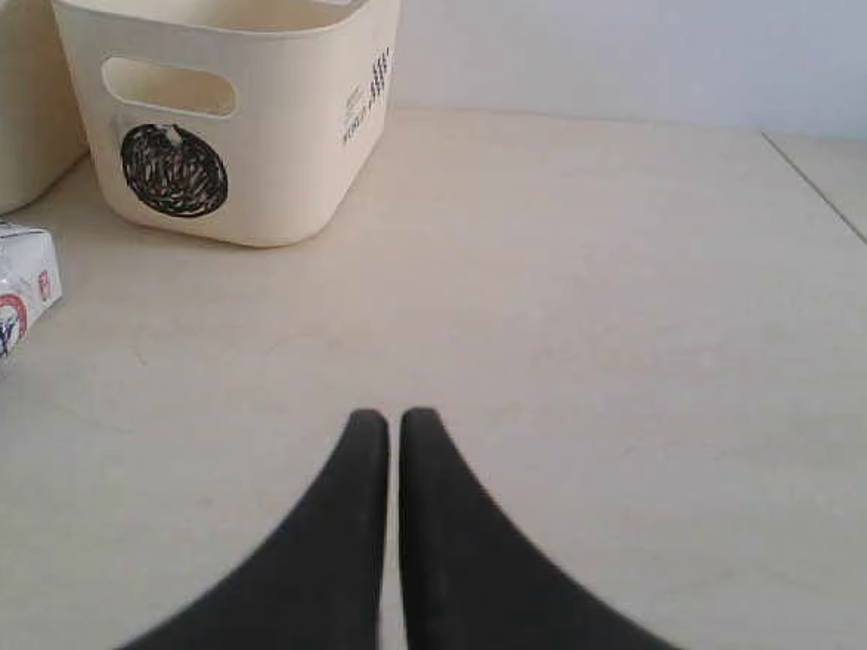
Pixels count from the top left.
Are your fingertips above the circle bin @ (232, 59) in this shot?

No.

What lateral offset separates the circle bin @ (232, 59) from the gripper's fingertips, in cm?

8.5 cm to the left.

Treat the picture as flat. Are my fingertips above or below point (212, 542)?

Above.

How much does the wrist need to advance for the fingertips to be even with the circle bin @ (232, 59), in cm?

29.1 cm.

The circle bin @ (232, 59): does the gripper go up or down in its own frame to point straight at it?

Up.

